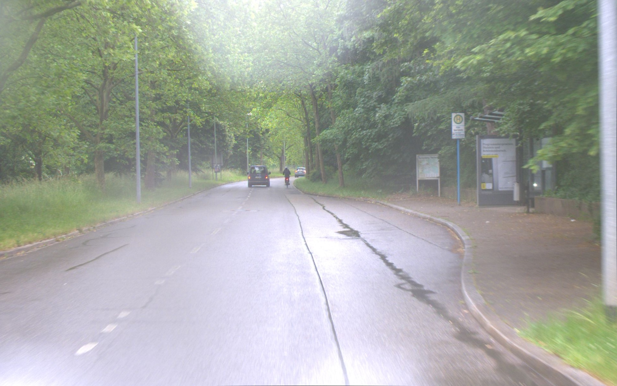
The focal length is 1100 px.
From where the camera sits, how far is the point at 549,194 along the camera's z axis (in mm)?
31313

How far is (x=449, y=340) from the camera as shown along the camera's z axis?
403 inches

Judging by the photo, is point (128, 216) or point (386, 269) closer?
point (386, 269)

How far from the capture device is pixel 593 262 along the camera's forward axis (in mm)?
16693

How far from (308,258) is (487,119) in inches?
732

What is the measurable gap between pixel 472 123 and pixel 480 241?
17789mm

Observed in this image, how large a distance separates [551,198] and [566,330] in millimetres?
22259

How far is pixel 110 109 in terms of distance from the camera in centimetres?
5137

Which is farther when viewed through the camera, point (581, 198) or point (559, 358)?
point (581, 198)

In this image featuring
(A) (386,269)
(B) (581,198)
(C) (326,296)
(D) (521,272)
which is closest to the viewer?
(C) (326,296)

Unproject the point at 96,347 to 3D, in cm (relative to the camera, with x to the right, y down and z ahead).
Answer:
(-184, 138, 965)

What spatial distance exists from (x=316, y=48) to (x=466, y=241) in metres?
41.8

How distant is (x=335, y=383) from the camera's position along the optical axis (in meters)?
8.18

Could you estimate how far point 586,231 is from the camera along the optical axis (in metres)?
22.9

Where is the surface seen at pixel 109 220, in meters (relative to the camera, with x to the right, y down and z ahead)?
(-5.77, 0.91, 32.23)

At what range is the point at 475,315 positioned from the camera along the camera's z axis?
11.7m

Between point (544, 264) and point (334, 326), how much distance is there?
645 centimetres

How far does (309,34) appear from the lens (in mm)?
63679

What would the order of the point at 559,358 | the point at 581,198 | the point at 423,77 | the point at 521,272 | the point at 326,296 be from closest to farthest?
the point at 559,358 < the point at 326,296 < the point at 521,272 < the point at 581,198 < the point at 423,77

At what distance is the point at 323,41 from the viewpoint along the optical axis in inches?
2892

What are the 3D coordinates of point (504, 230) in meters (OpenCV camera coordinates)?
(4.49, 0.94, 24.94)

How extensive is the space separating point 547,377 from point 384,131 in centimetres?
4409

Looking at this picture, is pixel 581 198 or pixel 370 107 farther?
pixel 370 107
